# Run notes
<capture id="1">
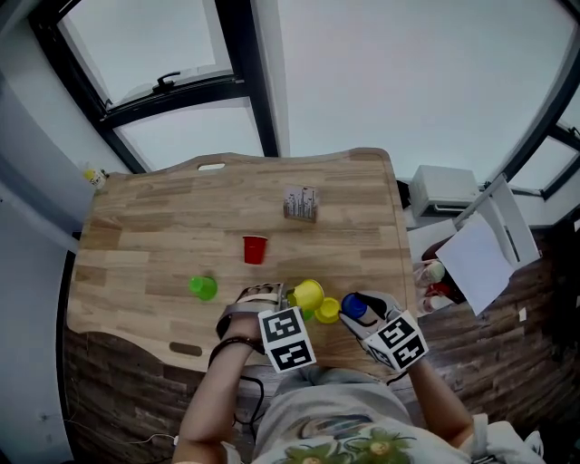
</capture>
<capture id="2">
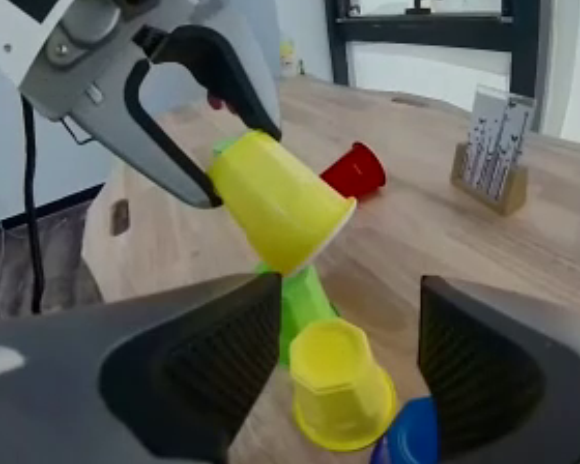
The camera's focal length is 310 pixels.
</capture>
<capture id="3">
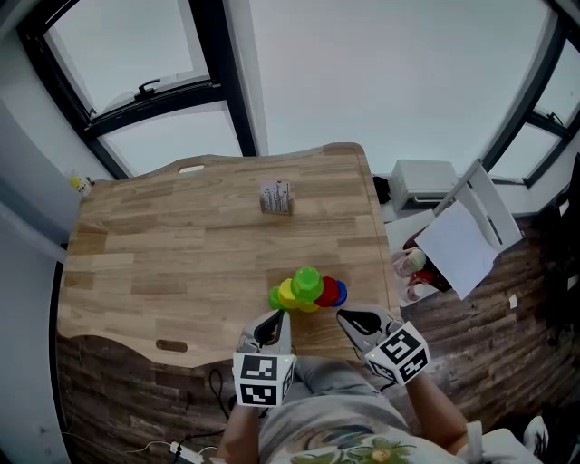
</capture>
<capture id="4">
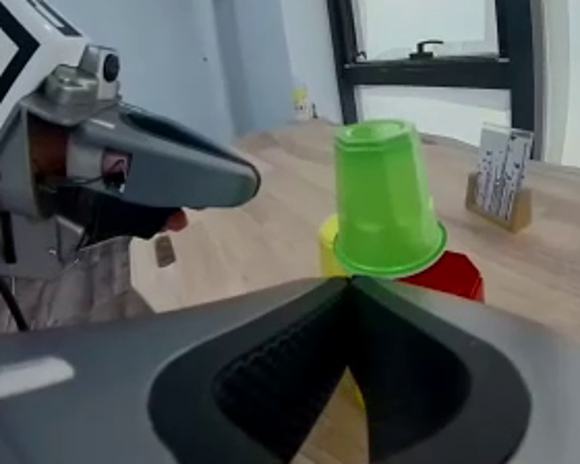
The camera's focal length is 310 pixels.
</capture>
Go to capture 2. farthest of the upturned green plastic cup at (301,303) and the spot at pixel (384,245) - The spot at pixel (384,245)
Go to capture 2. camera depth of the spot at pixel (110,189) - 24 inches
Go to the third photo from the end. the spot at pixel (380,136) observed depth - 23 inches
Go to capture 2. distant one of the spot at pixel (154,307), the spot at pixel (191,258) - The spot at pixel (191,258)
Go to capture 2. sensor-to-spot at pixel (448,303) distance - 4 inches
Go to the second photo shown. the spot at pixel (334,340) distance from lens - 8 inches
